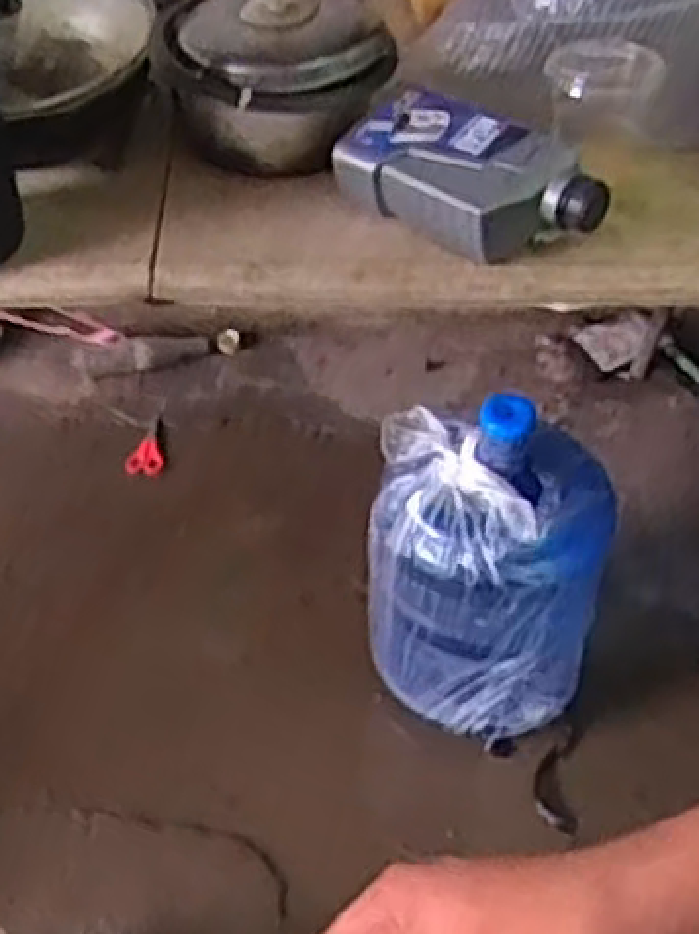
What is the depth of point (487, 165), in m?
0.96
